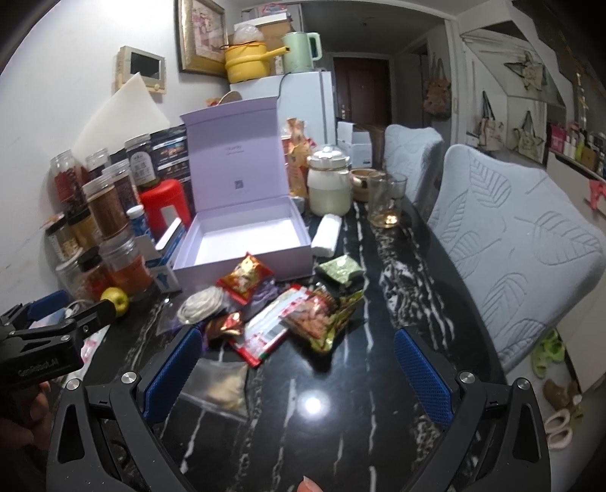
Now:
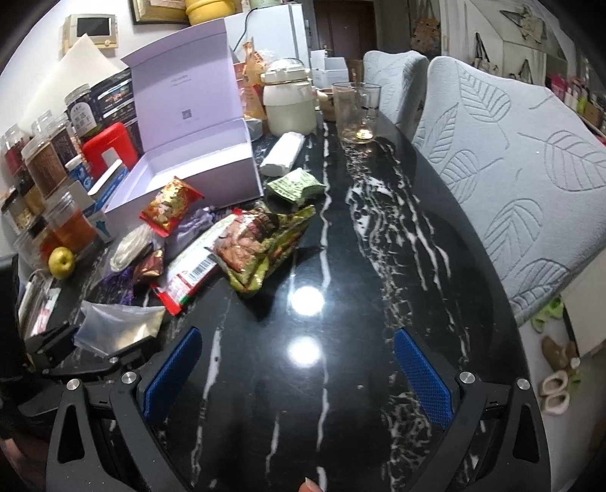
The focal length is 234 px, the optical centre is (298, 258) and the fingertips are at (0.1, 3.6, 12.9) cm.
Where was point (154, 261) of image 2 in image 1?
[231, 322]
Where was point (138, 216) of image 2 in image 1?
[213, 281]
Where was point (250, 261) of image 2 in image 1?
[324, 331]
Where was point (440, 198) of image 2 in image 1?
[449, 274]
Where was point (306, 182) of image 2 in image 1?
[351, 267]
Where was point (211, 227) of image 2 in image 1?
[276, 298]
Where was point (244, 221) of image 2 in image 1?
[318, 302]
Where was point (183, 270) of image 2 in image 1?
[259, 331]
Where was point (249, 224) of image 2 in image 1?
[321, 304]
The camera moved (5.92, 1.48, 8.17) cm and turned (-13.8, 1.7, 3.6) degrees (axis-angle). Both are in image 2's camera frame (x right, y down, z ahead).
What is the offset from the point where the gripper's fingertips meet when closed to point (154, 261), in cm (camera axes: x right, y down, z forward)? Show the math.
In image 1: (231, 322)
Lens distortion: too large to triangulate
Depth ≈ 20.8 cm
Right of the camera ≈ -14.9 cm
Down from the camera ≈ 0.3 cm
Offset = (right, down, depth) − fingertips = (-14.9, 0.3, 20.8) − (0.1, 3.6, 12.9) = (-15.0, -3.3, 7.9) cm
If I closed now, would that point be between the fingertips? no
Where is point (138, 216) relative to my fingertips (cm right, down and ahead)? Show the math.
In image 1: (213, 281)
Lens distortion: too large to triangulate
Depth ≈ 25.4 cm
Right of the camera ≈ -21.3 cm
Down from the camera ≈ -5.6 cm
Offset = (right, down, depth) − fingertips = (-21.3, -5.6, 25.4) − (0.1, 3.6, 12.9) = (-21.4, -9.2, 12.5) cm
If I closed now, would that point be between the fingertips? no
